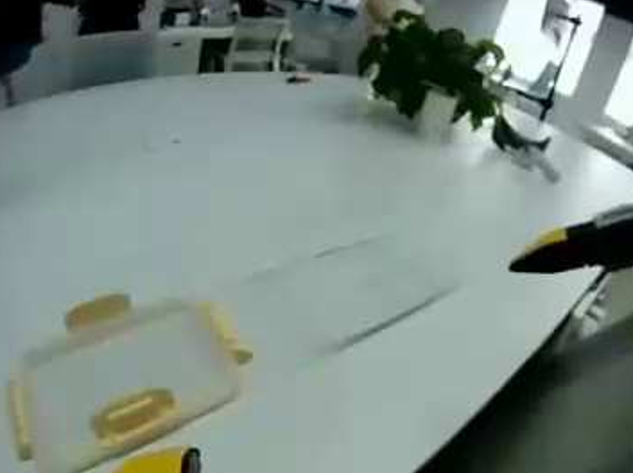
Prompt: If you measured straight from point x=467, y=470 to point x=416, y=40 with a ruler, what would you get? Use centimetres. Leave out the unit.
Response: 84.1

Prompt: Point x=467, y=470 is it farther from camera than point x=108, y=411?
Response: Yes

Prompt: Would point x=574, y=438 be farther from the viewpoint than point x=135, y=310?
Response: No

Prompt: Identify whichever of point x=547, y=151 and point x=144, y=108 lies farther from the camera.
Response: point x=547, y=151

